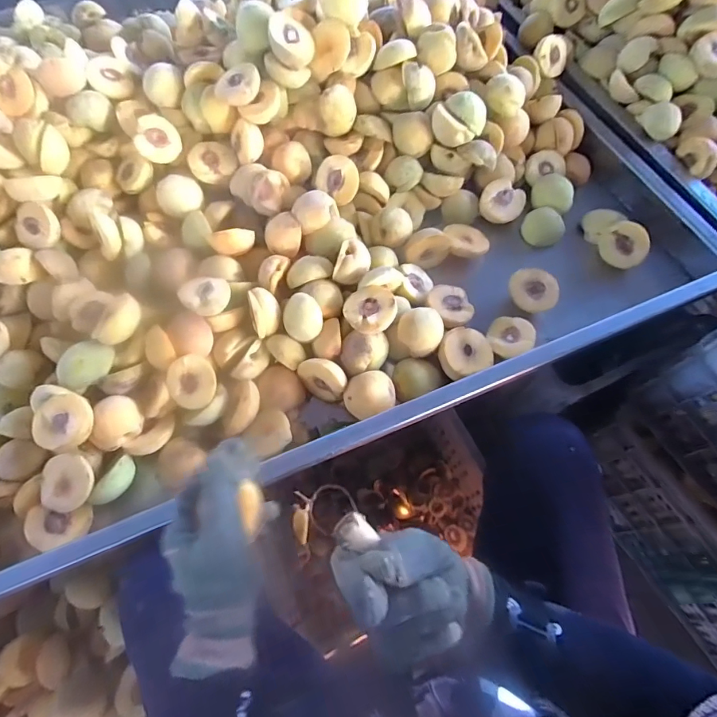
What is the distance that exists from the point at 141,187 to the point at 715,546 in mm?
934

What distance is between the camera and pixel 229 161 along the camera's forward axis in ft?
1.959

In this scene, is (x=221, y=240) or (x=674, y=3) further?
(x=674, y=3)

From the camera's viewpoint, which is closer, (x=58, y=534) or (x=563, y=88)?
(x=58, y=534)

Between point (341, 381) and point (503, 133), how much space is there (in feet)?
1.449

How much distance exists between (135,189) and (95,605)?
1.847 feet

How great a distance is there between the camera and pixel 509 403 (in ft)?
2.568

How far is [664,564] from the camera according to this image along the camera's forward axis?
2.489 ft

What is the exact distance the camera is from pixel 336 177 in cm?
58.6

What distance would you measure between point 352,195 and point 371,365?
0.249 metres

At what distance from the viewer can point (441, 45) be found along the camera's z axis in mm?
587

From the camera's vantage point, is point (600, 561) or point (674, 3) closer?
point (600, 561)

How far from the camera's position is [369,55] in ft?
1.903

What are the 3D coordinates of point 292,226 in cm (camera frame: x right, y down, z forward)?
(-8.6, -17.1, 54.8)

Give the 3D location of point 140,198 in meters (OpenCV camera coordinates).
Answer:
(-0.314, -0.232, 0.604)

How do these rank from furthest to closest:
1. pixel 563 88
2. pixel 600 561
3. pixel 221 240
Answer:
pixel 563 88 > pixel 221 240 > pixel 600 561

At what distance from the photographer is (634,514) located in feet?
2.456

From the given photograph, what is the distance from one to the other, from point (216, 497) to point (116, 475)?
0.668 feet

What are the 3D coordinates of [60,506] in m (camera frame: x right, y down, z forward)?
(-0.316, 0.155, 0.452)

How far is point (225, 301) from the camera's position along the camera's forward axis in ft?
1.688

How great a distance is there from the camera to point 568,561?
0.446m

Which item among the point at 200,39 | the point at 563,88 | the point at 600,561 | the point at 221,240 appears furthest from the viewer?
the point at 563,88

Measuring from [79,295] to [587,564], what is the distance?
26.02 inches
